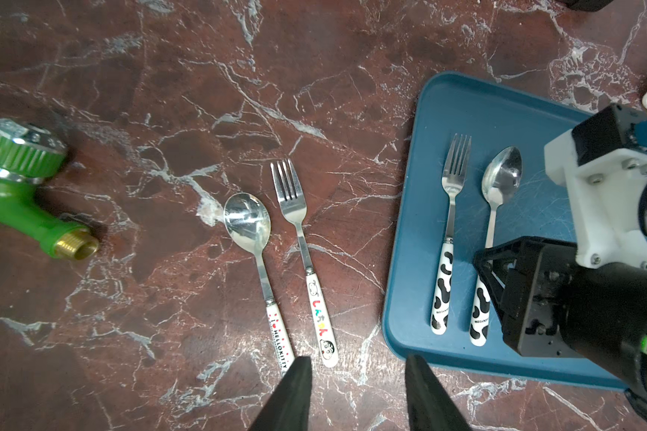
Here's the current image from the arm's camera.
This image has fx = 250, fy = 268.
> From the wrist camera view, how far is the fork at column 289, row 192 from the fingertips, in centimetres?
approximately 17.0 cm
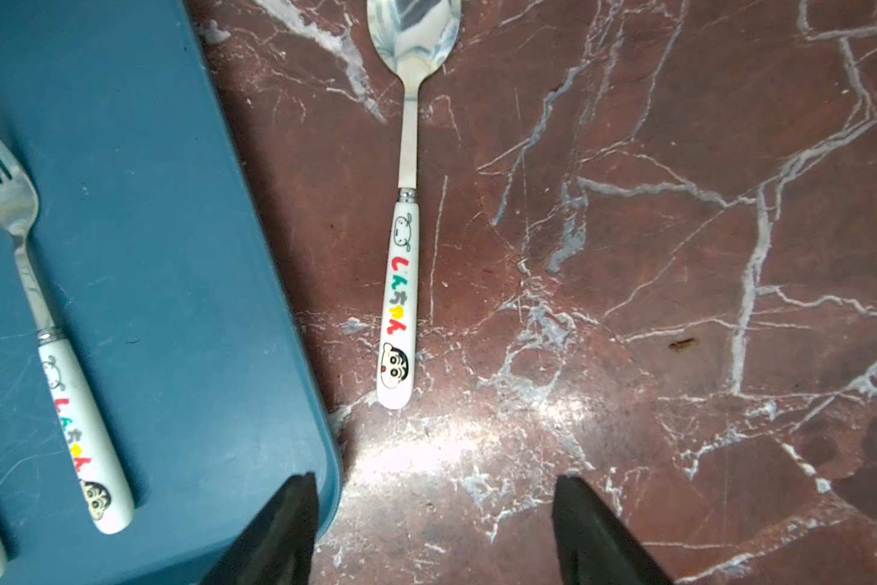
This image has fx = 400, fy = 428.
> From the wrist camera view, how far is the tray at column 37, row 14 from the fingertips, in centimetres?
approximately 24.0 cm
